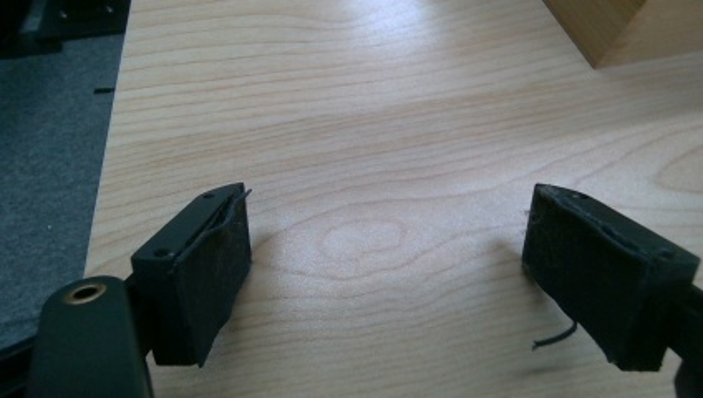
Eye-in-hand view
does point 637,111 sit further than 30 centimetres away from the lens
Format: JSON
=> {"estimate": false}
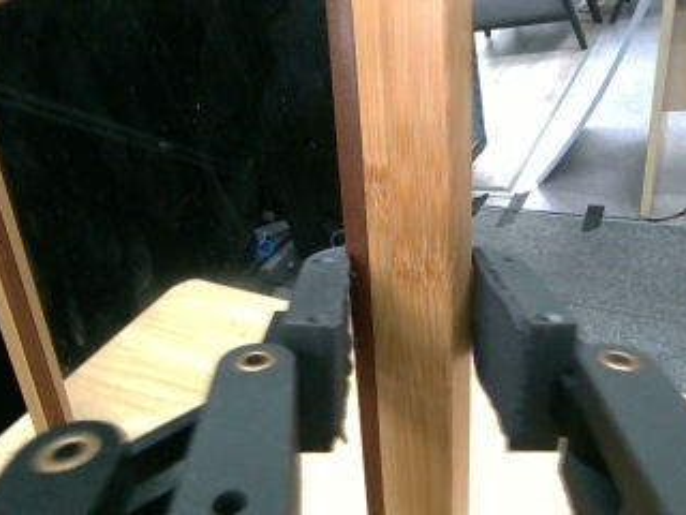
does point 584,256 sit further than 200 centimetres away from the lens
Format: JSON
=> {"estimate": false}
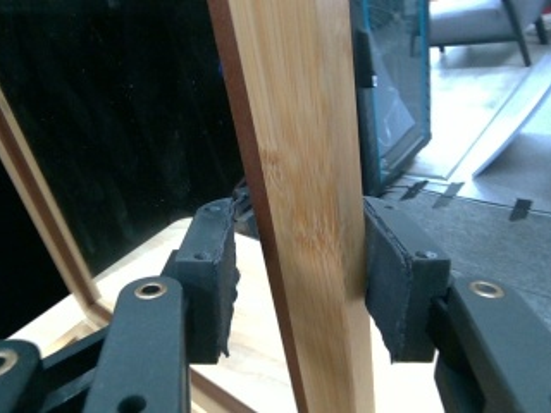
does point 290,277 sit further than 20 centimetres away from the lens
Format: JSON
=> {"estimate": false}
